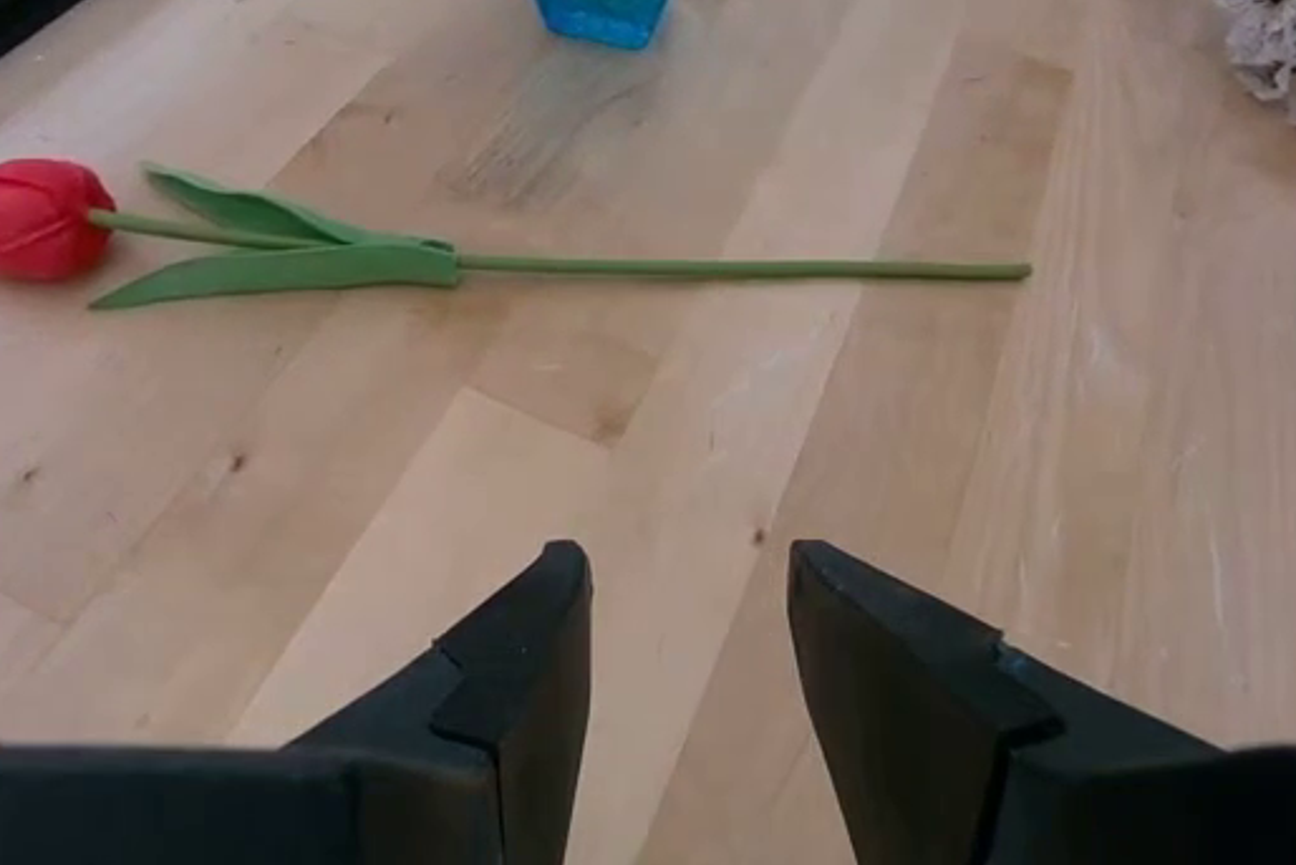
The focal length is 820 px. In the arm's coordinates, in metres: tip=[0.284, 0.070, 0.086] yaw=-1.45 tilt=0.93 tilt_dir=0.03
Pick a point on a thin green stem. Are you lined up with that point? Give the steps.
Thin green stem: at (482, 263)
Spot straight below the gripper: (614, 751)
Offset right in the image ≈ -0.042 m
Offset up in the image ≈ 0.141 m
Image right, in the arm's axes = (cos(yaw), sin(yaw)) = (cos(-1.45), sin(-1.45)) = (0.121, -0.993)
Image up, in the arm's axes = (-sin(yaw), cos(yaw)) = (0.993, 0.121)
Move = offset right × image right + offset up × image up = -0.042 × (0.121, -0.993) + 0.141 × (0.993, 0.121) = (0.135, 0.059) m
Goal = tip + move = (0.284, 0.070) + (0.135, 0.059) = (0.419, 0.129) m
Distance to move = √(0.135² + 0.059²) = 0.147 m
Lined up (within 0.02 m)? 0.147 ≥ 0.02, so no
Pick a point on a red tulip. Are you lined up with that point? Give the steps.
Red tulip: at (11, 230)
Spot straight below the gripper: (614, 751)
Offset right in the image ≈ -0.168 m
Offset up in the image ≈ 0.125 m
Image right, in the arm's axes = (cos(yaw), sin(yaw)) = (cos(-1.45), sin(-1.45)) = (0.121, -0.993)
Image up, in the arm's axes = (-sin(yaw), cos(yaw)) = (0.993, 0.121)
Move = offset right × image right + offset up × image up = -0.168 × (0.121, -0.993) + 0.125 × (0.993, 0.121) = (0.104, 0.182) m
Goal = tip + move = (0.284, 0.070) + (0.104, 0.182) = (0.388, 0.252) m
Distance to move = √(0.104² + 0.182²) = 0.210 m
Lined up (within 0.02 m)? 0.210 ≥ 0.02, so no
